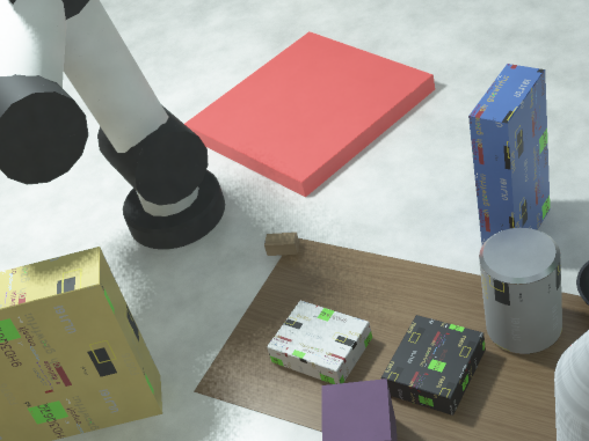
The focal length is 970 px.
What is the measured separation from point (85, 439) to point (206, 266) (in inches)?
10.19

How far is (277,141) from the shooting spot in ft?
4.152

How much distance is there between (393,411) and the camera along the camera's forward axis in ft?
3.055

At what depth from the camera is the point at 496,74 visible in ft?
4.326

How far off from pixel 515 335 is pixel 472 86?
0.464 meters

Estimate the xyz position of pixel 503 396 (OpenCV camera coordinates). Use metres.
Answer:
(0.200, 0.169, 0.939)

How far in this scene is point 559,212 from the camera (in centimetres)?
110.7

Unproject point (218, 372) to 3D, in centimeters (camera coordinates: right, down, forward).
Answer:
(-8.1, 16.2, 103.1)

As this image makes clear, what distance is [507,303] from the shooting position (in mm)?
923

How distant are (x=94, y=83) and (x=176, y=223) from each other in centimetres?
21.4

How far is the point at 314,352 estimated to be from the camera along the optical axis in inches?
38.99

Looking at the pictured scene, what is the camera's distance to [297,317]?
103.0 centimetres

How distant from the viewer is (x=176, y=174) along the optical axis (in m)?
1.135
